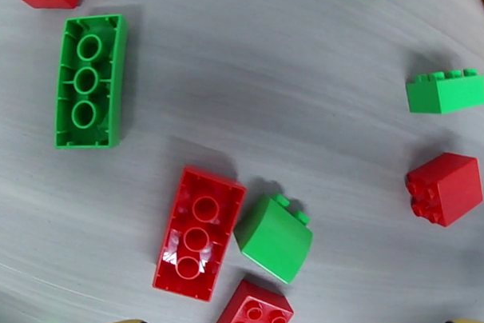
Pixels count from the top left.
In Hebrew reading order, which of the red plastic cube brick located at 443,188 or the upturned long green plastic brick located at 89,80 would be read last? the upturned long green plastic brick
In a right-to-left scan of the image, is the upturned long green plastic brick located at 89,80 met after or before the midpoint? after
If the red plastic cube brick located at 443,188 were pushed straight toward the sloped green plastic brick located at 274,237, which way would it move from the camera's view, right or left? left
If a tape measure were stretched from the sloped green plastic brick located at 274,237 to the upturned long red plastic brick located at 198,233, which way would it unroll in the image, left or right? left
